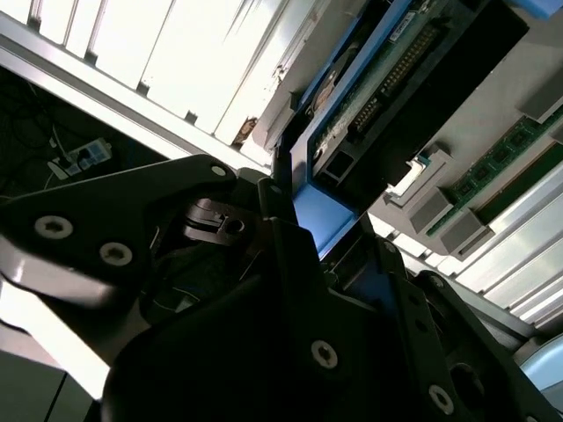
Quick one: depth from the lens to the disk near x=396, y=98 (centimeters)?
About 10.0 cm from the camera.

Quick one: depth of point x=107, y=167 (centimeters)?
About 119.1 cm from the camera.

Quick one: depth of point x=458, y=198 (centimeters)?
About 26.2 cm from the camera.

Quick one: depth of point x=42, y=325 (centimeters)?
About 6.3 cm from the camera.

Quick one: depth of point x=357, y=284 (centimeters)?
About 11.4 cm from the camera.

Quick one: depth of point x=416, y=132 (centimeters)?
About 10.4 cm from the camera.

